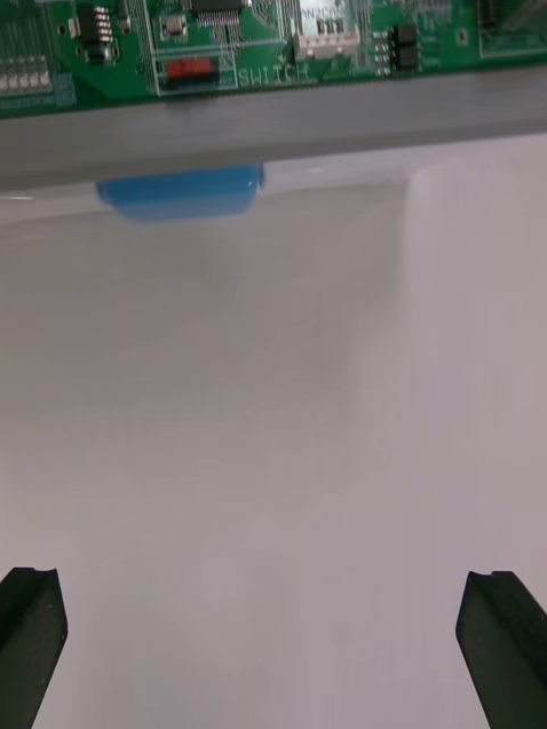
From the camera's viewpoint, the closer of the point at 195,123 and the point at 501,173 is the point at 195,123.
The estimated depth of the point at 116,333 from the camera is two hundred thirty-four millimetres.
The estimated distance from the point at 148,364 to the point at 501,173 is two hundred fourteen millimetres.
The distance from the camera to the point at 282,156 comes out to ninety-nine millimetres.
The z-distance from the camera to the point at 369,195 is two hundred thirty-six millimetres.
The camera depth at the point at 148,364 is two hundred thirty-eight millimetres.
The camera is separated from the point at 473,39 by ninety-six millimetres.
